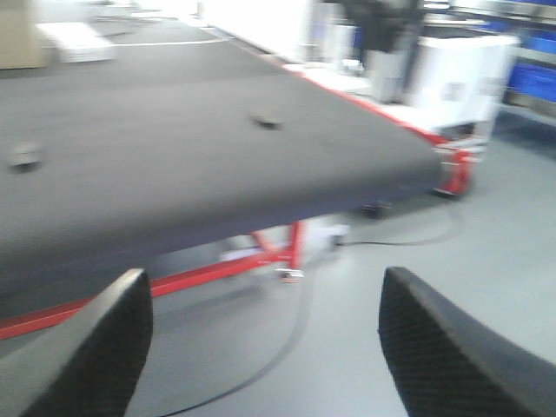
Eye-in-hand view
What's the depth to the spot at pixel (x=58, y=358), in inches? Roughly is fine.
Depth: 3 inches.

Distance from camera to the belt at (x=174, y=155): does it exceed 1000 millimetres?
No

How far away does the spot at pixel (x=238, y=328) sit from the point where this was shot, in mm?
Depth: 1462 millimetres.

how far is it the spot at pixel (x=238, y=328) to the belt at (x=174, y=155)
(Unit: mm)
About 865 millimetres, straight-line.

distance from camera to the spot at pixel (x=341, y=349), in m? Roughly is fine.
Maybe 1.41 metres.

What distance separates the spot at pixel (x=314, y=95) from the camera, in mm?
It's about 1145 millimetres away.

